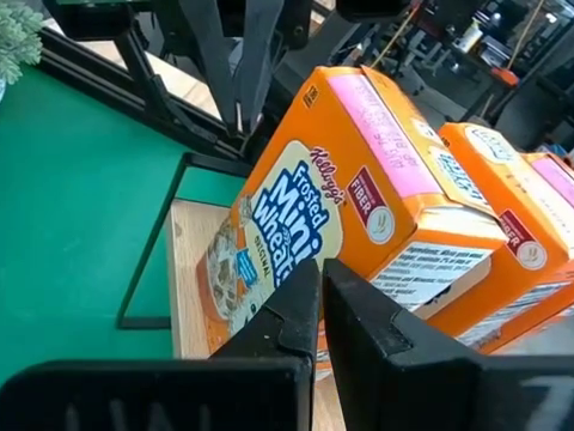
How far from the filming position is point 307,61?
17.31 inches

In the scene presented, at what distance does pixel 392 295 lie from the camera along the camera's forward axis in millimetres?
114

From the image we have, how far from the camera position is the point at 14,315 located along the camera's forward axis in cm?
28.2

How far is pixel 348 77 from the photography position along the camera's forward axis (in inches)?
4.93

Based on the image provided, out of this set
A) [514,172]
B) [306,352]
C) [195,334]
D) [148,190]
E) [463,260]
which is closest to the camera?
[306,352]

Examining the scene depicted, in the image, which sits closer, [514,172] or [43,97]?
[514,172]

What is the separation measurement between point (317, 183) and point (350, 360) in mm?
60

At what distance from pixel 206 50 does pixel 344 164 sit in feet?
0.285

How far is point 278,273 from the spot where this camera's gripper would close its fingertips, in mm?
30

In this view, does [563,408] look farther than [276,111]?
No

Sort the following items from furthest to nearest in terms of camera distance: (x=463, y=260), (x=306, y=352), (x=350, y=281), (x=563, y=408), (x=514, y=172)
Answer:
1. (x=514, y=172)
2. (x=463, y=260)
3. (x=350, y=281)
4. (x=306, y=352)
5. (x=563, y=408)

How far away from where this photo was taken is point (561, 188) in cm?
17.9

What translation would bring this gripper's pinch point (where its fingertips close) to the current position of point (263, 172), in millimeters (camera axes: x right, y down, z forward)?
(-21, -34, 40)

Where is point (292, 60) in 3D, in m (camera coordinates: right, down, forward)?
(0.006, -0.177, 0.443)

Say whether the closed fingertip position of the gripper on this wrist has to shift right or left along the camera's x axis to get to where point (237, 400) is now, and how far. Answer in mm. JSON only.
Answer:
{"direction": "left", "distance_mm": 16}

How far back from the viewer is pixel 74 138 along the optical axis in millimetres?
433

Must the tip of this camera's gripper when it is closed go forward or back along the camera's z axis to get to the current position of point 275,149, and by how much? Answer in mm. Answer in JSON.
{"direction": "forward", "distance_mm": 35}

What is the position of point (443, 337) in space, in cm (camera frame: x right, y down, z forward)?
(2.6, 2.0, 6.4)

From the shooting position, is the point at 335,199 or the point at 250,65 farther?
the point at 250,65

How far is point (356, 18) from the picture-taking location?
0.217 metres

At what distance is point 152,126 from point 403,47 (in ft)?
11.434

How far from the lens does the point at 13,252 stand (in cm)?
31.3

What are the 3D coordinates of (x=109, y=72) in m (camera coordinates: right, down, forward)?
(-0.238, -0.192, 0.522)

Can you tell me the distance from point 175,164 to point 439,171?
42.2 centimetres

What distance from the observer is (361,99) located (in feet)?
0.389

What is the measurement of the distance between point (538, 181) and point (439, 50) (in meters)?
3.830
